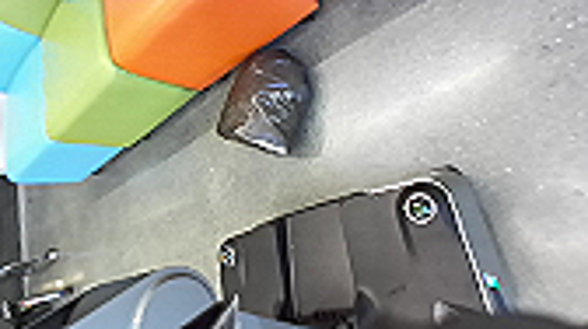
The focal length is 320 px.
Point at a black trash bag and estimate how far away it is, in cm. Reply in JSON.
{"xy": [271, 96], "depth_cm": 95.5}
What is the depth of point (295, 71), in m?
0.986
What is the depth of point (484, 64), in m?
0.789
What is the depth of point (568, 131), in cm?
69.1
